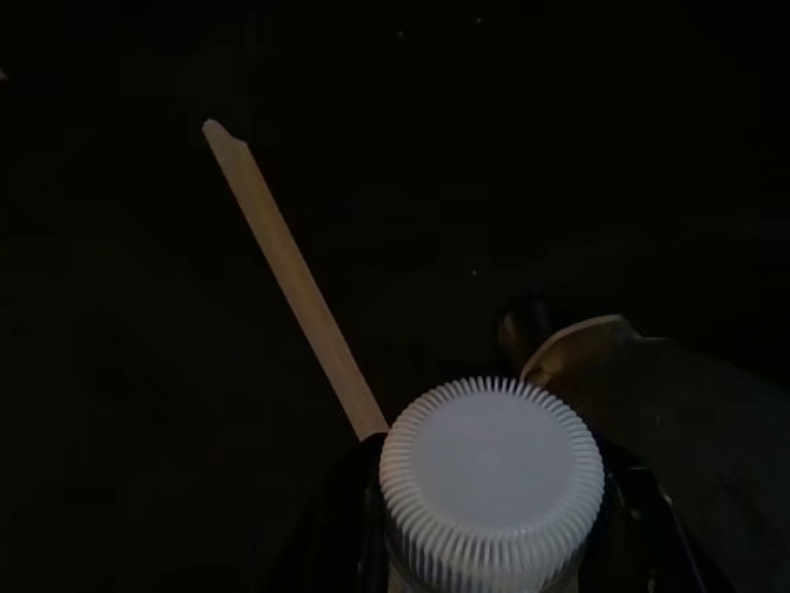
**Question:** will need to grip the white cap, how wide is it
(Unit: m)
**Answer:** Approx. 0.028m.

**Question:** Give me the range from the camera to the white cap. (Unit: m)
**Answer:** Approx. 0.084m.

